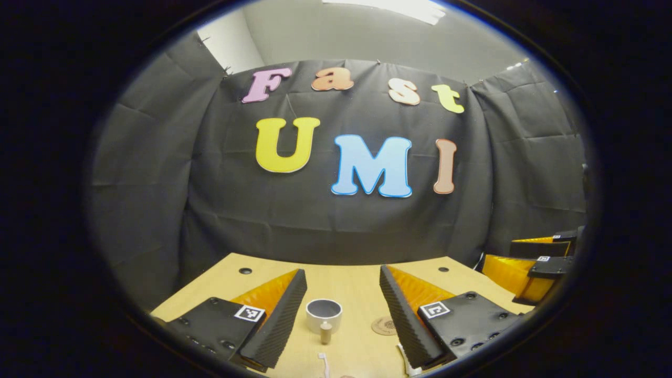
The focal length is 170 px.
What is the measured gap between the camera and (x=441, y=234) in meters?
0.773

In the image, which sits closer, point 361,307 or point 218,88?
point 361,307

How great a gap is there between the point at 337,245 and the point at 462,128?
1.065 meters

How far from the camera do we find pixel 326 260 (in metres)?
0.785

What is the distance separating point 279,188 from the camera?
78.1 centimetres

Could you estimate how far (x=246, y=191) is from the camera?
0.776 m

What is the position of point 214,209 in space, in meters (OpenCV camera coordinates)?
(-0.696, 0.099, 0.770)

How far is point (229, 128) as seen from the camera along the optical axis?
76.9cm

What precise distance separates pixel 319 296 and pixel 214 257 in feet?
2.516

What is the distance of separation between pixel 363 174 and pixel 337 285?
1.848ft

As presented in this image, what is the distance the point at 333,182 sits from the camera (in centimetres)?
78.5

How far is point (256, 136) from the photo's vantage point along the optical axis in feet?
2.540

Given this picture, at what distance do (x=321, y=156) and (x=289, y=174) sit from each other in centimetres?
17.9

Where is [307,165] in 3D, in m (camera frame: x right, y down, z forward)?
(-0.143, -0.153, 0.782)

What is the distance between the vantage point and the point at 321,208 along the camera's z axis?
0.785 m

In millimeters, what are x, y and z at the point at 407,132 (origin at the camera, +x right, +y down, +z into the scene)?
(369, -366, 775)

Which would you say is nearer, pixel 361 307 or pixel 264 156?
pixel 361 307

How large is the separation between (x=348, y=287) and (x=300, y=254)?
337 mm

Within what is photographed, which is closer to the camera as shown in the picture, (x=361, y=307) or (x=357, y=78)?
(x=361, y=307)

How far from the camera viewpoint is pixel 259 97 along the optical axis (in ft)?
2.540

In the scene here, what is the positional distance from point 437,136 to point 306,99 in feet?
2.441
